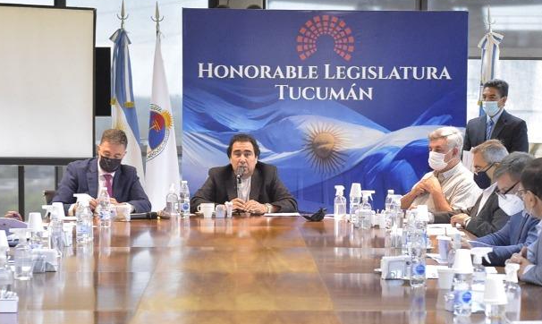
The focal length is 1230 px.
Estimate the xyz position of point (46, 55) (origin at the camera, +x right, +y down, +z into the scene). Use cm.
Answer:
(-225, -107, 1254)

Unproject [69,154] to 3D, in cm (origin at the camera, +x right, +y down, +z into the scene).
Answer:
(-204, -7, 1257)

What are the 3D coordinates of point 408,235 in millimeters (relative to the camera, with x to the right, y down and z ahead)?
(594, 319, 5288)

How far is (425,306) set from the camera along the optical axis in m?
4.34

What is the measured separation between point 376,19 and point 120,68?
262cm

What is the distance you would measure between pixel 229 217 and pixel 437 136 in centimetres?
152

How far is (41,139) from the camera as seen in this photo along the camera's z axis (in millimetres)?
12522

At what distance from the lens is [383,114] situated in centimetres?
1163

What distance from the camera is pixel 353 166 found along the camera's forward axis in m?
11.5

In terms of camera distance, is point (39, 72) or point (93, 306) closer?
point (93, 306)

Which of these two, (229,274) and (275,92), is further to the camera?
(275,92)

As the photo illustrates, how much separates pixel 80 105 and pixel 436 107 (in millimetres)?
3606

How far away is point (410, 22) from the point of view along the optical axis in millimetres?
11671

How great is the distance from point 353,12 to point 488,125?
2.38 meters

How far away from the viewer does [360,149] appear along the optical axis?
11538 millimetres

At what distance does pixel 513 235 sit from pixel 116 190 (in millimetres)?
3257

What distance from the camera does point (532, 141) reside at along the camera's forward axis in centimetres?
1321

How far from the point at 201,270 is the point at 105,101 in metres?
7.83

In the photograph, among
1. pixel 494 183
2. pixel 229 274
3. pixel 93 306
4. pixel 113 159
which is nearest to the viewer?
pixel 93 306

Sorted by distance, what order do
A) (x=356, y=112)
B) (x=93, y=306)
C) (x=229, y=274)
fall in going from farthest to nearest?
1. (x=356, y=112)
2. (x=229, y=274)
3. (x=93, y=306)

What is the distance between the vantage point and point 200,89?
38.1ft

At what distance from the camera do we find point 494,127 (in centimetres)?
968
